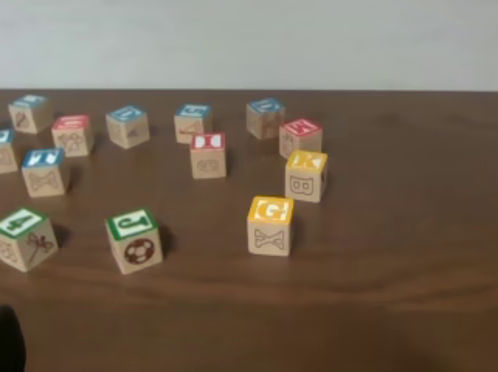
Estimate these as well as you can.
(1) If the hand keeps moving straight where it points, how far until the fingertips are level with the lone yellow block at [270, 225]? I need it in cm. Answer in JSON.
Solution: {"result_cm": 22.7}
